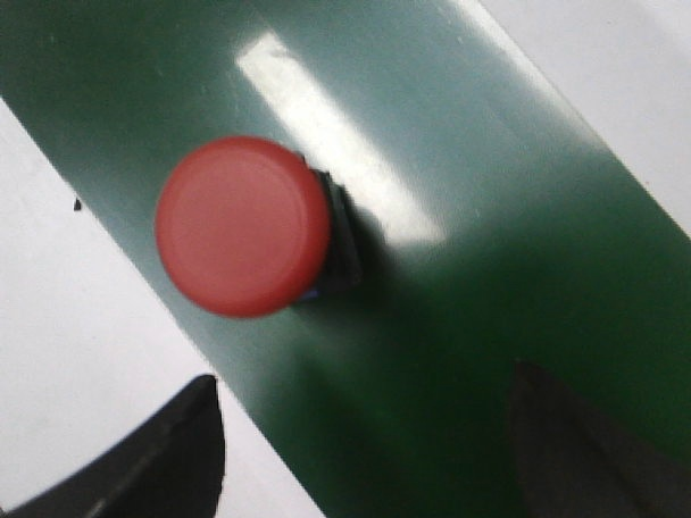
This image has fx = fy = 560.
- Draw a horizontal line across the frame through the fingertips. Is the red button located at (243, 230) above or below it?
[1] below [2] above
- 2
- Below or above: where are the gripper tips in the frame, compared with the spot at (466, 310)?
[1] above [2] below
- 2
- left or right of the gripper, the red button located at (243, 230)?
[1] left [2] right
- 1
